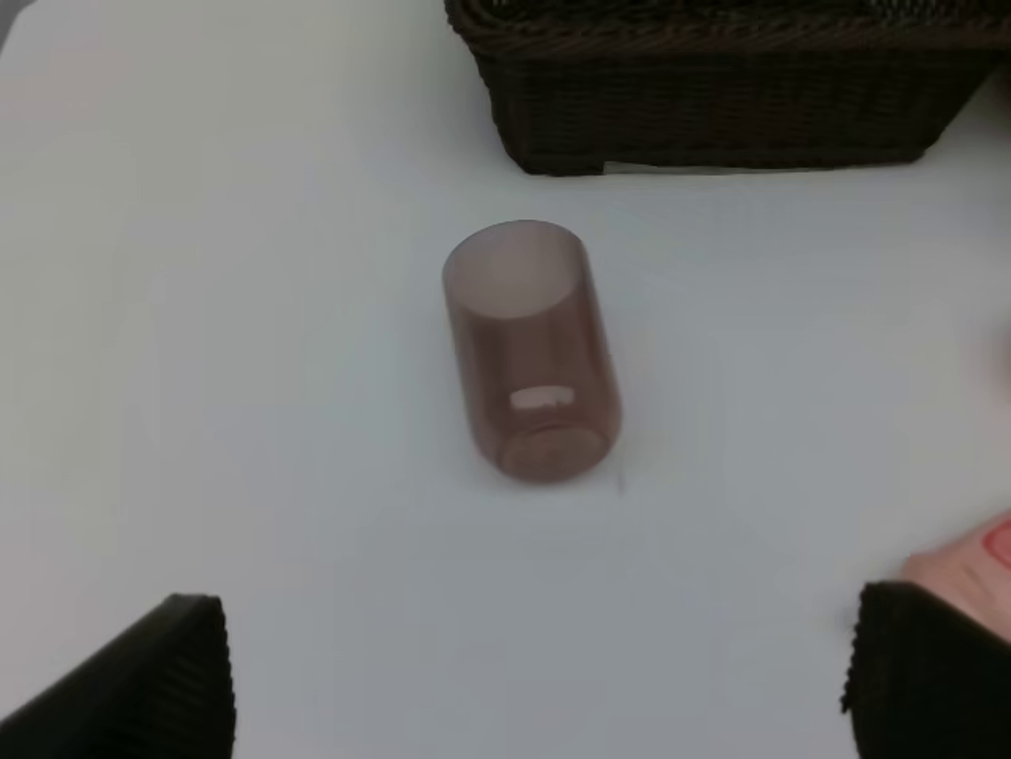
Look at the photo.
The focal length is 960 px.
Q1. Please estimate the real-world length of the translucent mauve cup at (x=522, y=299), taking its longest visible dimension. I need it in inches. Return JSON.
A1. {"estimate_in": 4.7}

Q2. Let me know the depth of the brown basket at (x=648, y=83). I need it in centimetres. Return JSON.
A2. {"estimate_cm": 48.1}

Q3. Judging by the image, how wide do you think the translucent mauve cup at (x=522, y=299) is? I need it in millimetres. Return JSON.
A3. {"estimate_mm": 64}

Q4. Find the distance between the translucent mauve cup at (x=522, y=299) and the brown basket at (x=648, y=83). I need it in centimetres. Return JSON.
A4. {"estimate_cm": 14.9}

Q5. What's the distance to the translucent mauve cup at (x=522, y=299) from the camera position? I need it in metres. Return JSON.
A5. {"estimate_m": 0.410}

